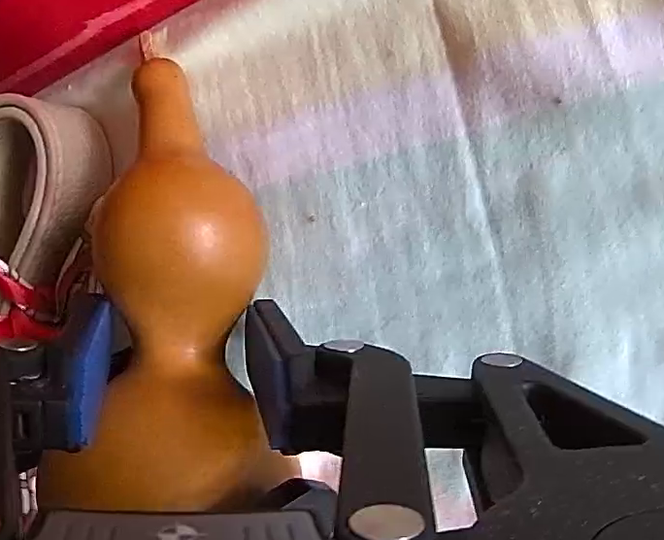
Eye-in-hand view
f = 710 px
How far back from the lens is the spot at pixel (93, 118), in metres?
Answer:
0.194 metres
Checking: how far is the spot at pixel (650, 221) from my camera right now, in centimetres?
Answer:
12.9 centimetres
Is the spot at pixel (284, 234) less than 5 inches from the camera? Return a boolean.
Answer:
false
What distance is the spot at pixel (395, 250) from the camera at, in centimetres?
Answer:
15.7 centimetres
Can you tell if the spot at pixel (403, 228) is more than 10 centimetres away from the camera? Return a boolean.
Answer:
true
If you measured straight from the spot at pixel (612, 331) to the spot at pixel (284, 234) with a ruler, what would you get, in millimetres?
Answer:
78 millimetres
